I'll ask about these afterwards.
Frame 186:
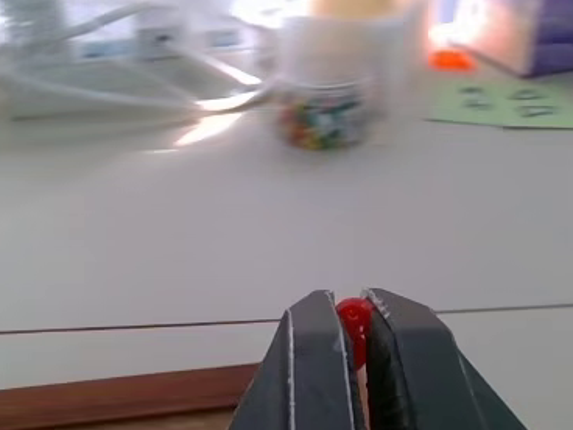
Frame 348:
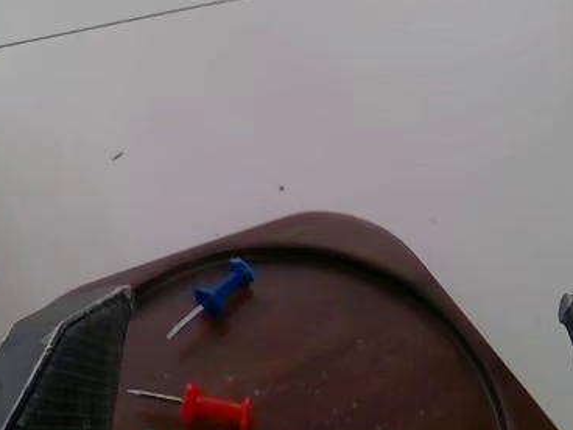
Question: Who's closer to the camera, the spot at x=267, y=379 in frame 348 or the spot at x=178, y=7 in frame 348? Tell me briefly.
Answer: The spot at x=267, y=379 in frame 348 is closest.

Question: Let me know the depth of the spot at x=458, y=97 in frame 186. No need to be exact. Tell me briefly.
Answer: Approximately 17 inches.

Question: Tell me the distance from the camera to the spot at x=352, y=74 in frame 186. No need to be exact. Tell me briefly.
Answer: Roughly 15 inches from the viewpoint.

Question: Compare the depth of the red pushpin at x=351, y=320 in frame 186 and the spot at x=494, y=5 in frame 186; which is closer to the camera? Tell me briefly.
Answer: Going with the red pushpin at x=351, y=320 in frame 186.

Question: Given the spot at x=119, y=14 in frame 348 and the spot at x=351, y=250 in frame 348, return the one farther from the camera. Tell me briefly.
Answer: Farther: the spot at x=119, y=14 in frame 348

